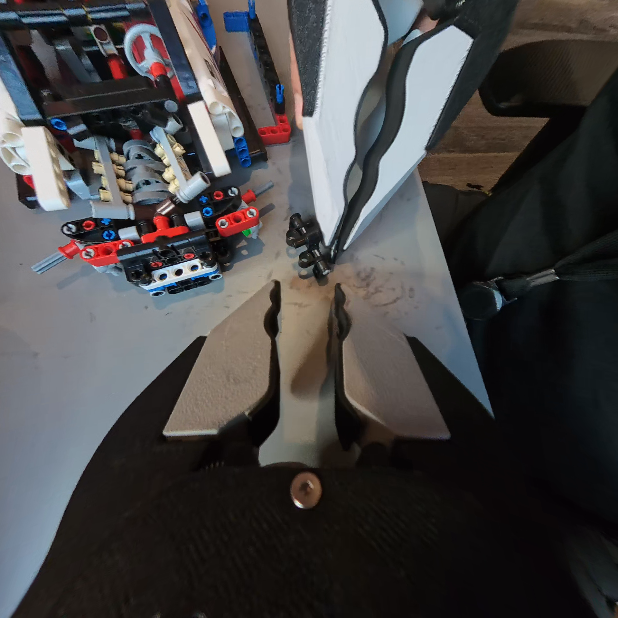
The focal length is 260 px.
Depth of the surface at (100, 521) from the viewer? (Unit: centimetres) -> 4.9
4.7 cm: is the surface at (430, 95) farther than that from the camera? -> yes
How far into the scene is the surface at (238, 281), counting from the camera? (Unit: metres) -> 0.159
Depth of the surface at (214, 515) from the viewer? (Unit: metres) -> 0.046
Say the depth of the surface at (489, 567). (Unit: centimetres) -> 4.1
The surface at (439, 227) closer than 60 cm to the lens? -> yes
